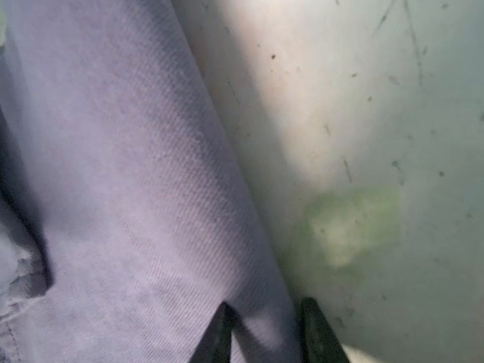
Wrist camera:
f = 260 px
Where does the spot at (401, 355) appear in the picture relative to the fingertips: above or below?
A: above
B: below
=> B
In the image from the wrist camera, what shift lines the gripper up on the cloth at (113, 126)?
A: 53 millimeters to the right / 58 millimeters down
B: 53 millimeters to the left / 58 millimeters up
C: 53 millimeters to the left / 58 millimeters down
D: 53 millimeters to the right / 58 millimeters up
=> B
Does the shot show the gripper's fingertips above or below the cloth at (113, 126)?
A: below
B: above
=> A
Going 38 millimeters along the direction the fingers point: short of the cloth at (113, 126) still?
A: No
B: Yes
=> A
